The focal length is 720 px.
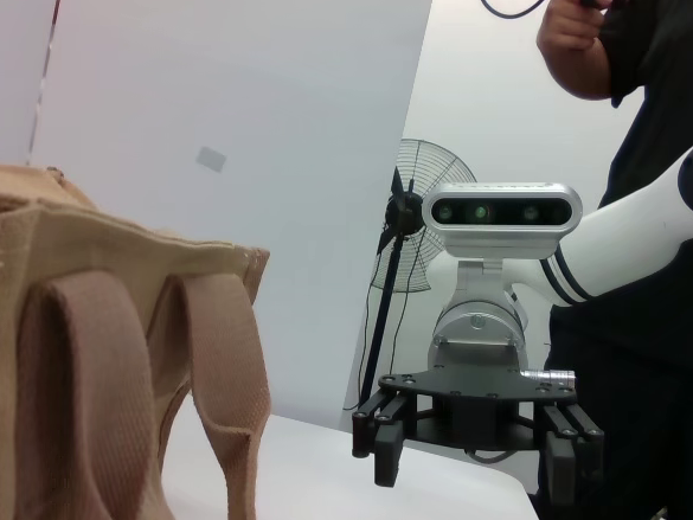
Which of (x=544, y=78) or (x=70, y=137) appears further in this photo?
(x=544, y=78)

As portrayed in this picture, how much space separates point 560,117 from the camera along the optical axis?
2462mm

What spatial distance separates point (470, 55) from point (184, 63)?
5.903 feet

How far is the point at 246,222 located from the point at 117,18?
0.855ft

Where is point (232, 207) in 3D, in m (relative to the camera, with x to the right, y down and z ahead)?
(-0.129, -0.059, 0.815)

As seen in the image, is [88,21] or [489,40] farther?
[489,40]

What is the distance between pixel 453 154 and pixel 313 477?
1950 mm

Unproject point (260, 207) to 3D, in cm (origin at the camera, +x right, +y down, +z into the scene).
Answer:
(-9.8, -5.9, 81.6)

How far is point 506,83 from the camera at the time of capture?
2443 millimetres

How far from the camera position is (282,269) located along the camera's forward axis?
2.708 ft

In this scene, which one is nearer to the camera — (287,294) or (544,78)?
(287,294)

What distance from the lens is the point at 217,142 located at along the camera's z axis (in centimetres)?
80.7

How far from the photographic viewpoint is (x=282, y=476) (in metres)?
0.65

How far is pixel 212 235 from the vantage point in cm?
81.9

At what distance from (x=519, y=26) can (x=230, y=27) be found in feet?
6.07

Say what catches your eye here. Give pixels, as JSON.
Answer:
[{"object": "standing fan", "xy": [412, 246]}, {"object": "person", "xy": [642, 116]}]

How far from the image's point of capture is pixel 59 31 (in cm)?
79.8

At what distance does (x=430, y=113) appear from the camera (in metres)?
2.46
